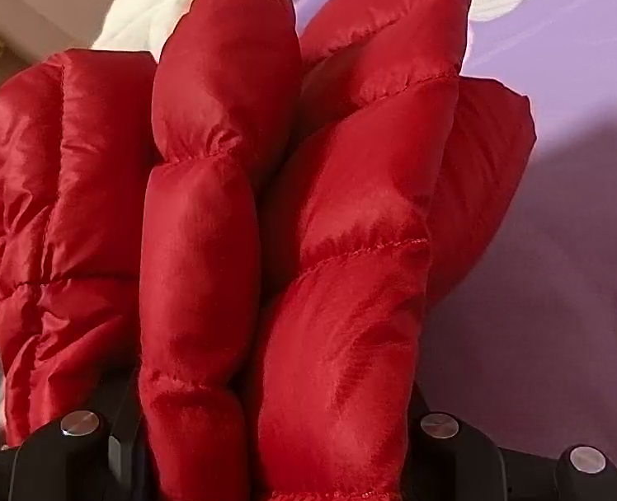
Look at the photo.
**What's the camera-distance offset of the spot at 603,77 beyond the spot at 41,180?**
About 8.3 cm.

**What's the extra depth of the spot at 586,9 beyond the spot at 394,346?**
About 13.5 cm.

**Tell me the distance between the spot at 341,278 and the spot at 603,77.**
About 17.8 cm.

